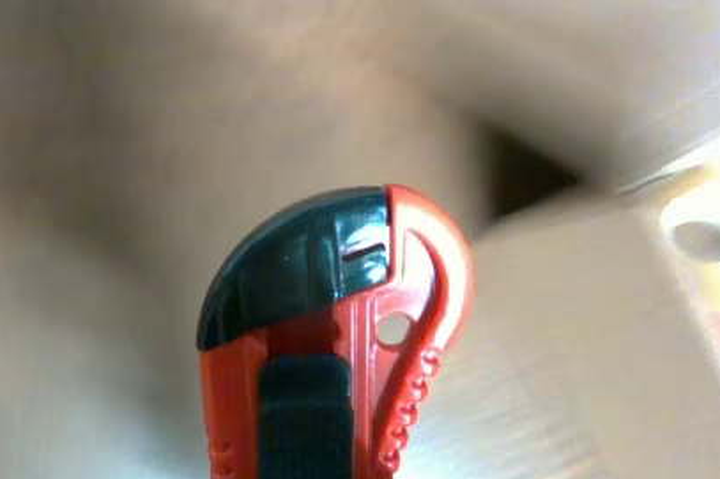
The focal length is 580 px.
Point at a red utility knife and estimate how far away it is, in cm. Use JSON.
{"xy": [356, 258], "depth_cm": 7.5}
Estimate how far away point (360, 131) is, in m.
0.232
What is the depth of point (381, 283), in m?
0.077
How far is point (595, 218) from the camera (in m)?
0.249
